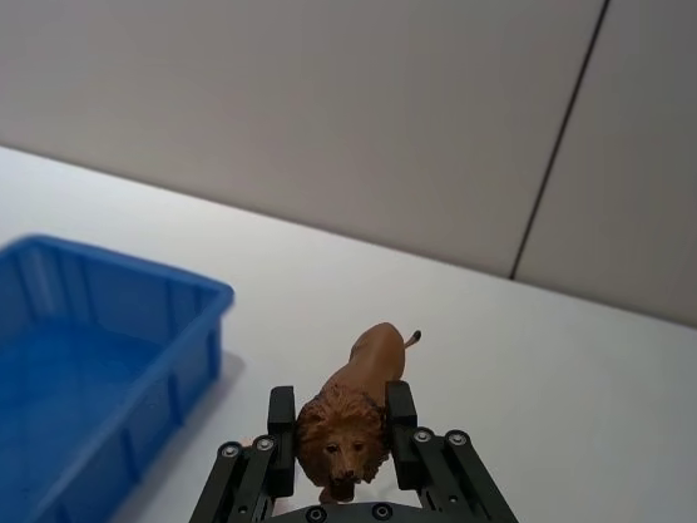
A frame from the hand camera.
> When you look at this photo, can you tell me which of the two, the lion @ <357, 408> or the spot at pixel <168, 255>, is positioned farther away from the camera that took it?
spot at pixel <168, 255>
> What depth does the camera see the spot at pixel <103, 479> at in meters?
0.238
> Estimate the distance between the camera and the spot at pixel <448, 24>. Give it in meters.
0.452
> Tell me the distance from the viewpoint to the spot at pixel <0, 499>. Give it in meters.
0.258
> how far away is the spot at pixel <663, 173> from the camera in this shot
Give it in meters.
0.450
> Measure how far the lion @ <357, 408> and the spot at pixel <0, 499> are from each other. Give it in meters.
0.234
